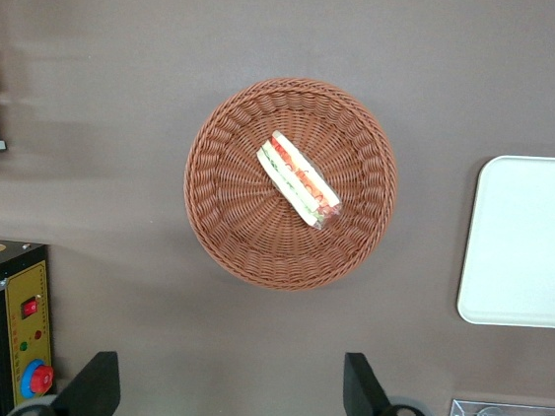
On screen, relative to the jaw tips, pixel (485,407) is lower.
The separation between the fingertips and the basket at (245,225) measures 43.3 cm.
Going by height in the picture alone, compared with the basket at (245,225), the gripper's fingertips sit lower.
